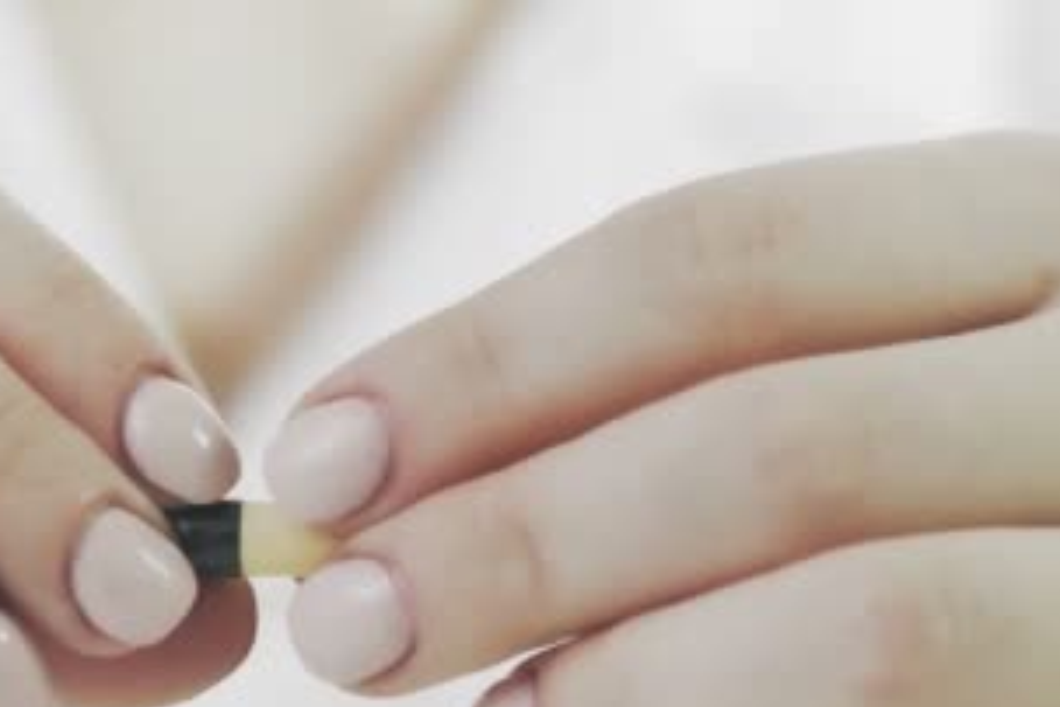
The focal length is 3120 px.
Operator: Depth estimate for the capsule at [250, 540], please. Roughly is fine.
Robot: 26cm
